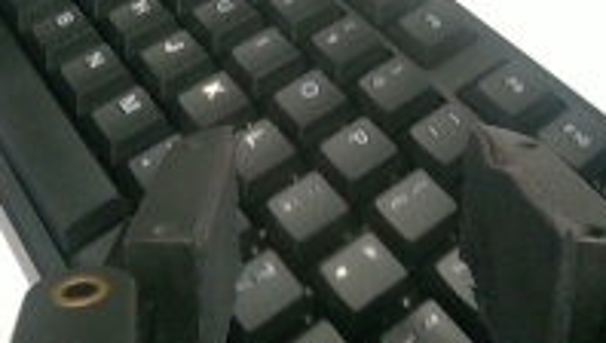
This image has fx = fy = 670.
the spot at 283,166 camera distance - 15.1 cm
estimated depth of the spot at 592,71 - 19.4 cm
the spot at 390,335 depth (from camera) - 12.9 cm
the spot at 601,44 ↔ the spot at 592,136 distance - 6.2 cm
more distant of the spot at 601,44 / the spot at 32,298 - the spot at 601,44
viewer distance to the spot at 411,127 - 15.7 cm
